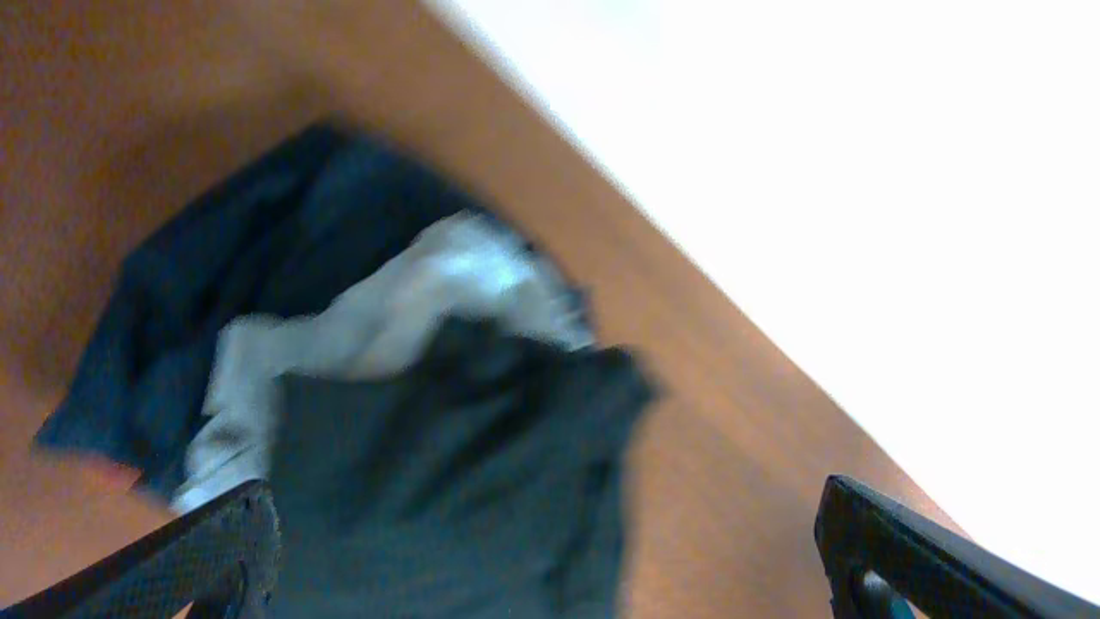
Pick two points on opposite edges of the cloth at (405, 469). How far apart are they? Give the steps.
Physical size ~ 14.3 cm
Opposite edges: (272, 469), (621, 469)
Apparent size = 621 - 272 = 349 px
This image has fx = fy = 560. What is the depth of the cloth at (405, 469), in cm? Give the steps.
Depth = focal length * physical size / apparent size = 560 * 14.3 / 349 = 22.9 cm
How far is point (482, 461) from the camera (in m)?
0.21
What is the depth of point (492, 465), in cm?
21.6
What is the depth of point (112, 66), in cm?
33.7
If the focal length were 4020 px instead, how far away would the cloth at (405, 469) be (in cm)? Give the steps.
Depth = focal length * physical size / apparent size = 4020 * 14.3 / 349 = 164.7 cm
